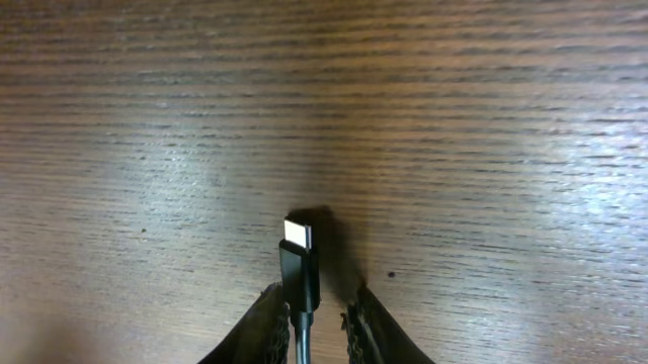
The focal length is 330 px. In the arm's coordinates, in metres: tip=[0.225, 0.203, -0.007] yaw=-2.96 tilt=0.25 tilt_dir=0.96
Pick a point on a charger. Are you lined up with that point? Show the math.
Charger: at (301, 267)
Where the gripper would land: (320, 301)
Gap right in the picture ≈ -0.004 m
Gap up in the picture ≈ 0.016 m
Picture right, in the arm's axes = (cos(yaw), sin(yaw)) = (cos(-2.96), sin(-2.96)) = (-0.984, -0.181)
Picture up, in the arm's axes = (-sin(yaw), cos(yaw)) = (0.181, -0.984)
Move = gap right × picture right + gap up × picture up = -0.004 × (-0.984, -0.181) + 0.016 × (0.181, -0.984) = (0.007, -0.015) m
Goal = tip + move = (0.225, 0.203) + (0.007, -0.015) = (0.232, 0.188) m
Distance to move = √(0.007² + (-0.015)²) = 0.017 m
Lined up (within 0.02 m)? 0.017 < 0.02, so yes
